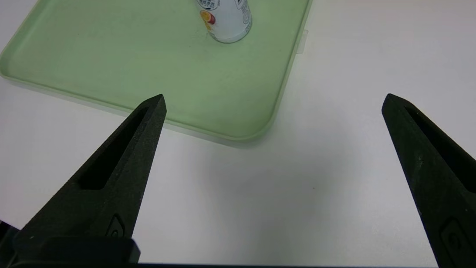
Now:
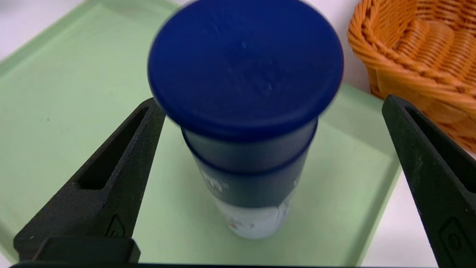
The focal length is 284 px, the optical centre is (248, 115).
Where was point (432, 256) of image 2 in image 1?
[353, 13]
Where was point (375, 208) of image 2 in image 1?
[311, 0]
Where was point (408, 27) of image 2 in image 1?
out of view
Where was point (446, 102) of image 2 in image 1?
out of view
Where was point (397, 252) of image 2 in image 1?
[330, 19]
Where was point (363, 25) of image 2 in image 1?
out of view
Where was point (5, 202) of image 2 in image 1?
[71, 84]
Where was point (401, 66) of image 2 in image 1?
out of view
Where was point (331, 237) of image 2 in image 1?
[285, 26]
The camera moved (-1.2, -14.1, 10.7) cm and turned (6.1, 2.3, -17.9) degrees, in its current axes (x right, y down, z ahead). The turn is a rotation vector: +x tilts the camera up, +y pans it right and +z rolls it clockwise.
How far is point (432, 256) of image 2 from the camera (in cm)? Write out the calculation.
Same point in image 1: (353, 13)
Lens distortion: small
With the camera's turn undone = (353, 13) rotated by (-6.1, -2.3, 17.9) degrees = (358, 80)
Shift in y = 80 − 256 = -176 px
Pixels from centre = 80 − 115 = -35 px
Depth = (focal length × move down − pixels from centre × move ahead) / shift = (284 × (-14.1) − (-35) × 10.7) / (-176) = (-4004.4 − (-374.5)) / (-176) = -3629.9 / (-176) = 20.6 cm
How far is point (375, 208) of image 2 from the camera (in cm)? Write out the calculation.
Same point in image 1: (311, 0)
Lens distortion: small
With the camera's turn undone = (311, 0) rotated by (-6.1, -2.3, 17.9) degrees = (324, 56)
Shift in y = 56 − 208 = -152 px
Pixels from centre = 56 − 115 = -59 px
Depth = (focal length × move down − pixels from centre × move ahead) / shift = (284 × (-14.1) − (-59) × 10.7) / (-152) = (-4004.4 − (-631.3)) / (-152) = -3373.1 / (-152) = 22.2 cm
